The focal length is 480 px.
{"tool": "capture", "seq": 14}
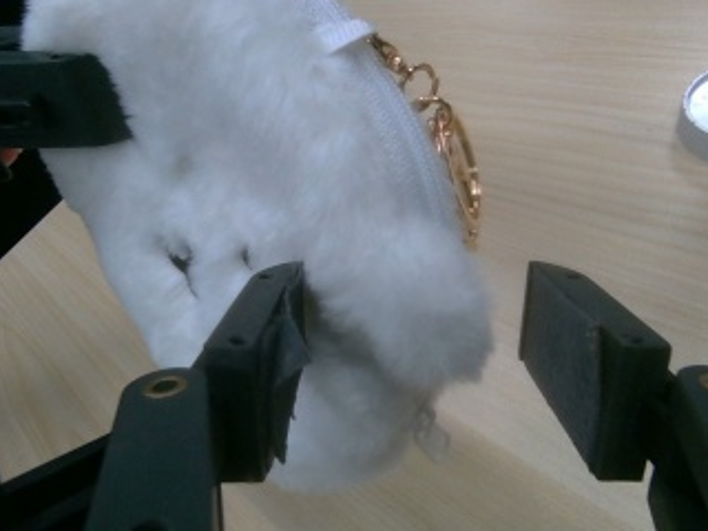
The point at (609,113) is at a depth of 0.251 meters.
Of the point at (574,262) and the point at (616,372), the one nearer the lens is the point at (616,372).
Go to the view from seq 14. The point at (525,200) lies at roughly 0.242 meters from the camera.
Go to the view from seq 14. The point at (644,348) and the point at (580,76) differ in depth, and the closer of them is the point at (644,348).
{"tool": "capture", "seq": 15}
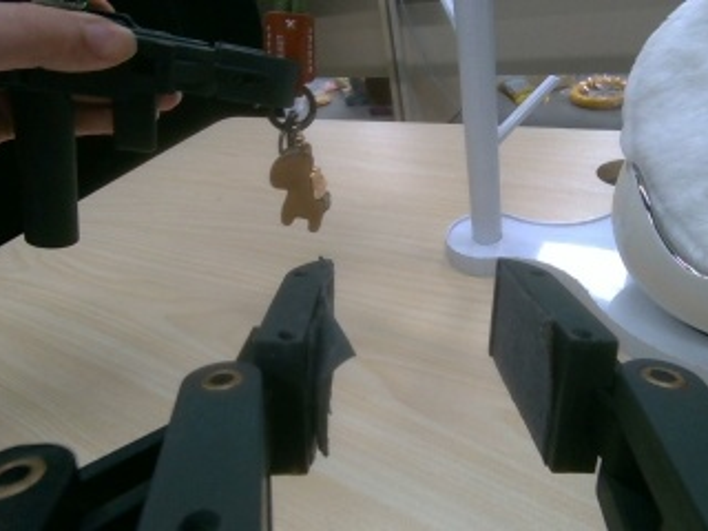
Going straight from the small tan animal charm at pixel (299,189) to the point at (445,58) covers 1.351 meters.
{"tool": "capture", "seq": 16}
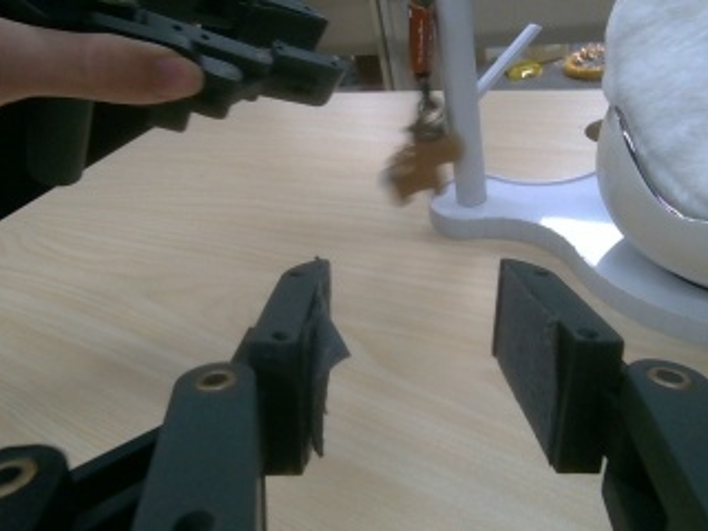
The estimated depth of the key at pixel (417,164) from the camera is 0.293 meters.
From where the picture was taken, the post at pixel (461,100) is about 0.270 meters away.
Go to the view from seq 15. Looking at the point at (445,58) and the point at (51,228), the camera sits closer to the point at (51,228).
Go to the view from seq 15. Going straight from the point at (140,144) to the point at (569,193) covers 0.305 meters.
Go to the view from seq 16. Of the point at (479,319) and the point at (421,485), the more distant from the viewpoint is the point at (479,319).
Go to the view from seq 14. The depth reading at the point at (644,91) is 0.250 meters.
